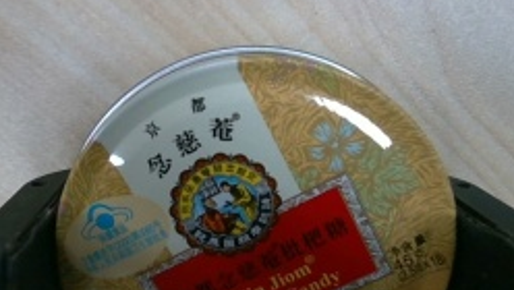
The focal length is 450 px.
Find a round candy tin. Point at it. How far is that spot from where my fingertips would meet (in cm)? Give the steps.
Where the fingertips would meet: at (238, 193), depth ≈ 11.2 cm
Round candy tin: at (255, 237), depth ≈ 6.8 cm
Ahead = object depth − fingertip depth = 6.8 − 11.2 = -4.4 cm
Right of the fingertips ≈ -0.1 cm
Down from the fingertips ≈ 0.4 cm
Distance = √(ahead² + right² + down²) = √((-4.4)² + (-0.1)² + 0.4²) = 4.4 cm
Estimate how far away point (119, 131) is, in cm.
6.6
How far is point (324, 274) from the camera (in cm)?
7.0
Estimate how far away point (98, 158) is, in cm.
6.7
